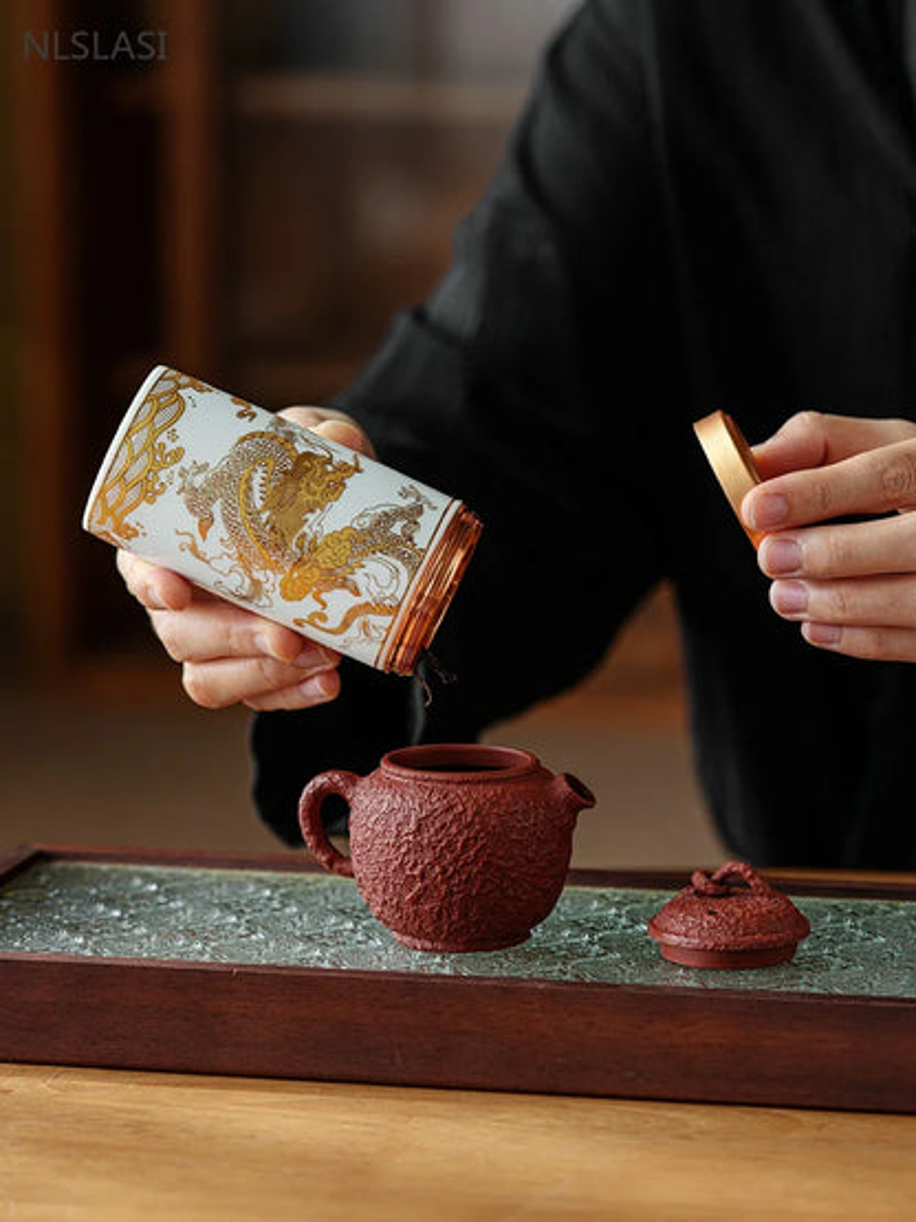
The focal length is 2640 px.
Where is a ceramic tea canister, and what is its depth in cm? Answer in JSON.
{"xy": [282, 520], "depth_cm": 97.5}
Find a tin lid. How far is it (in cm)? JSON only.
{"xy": [729, 461], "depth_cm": 97.0}
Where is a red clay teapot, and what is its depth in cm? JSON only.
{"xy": [452, 842], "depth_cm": 94.5}
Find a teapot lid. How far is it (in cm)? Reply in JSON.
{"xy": [729, 921], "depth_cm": 93.9}
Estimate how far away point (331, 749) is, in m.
1.169
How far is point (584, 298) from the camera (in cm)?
134.2
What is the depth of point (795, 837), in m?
1.403
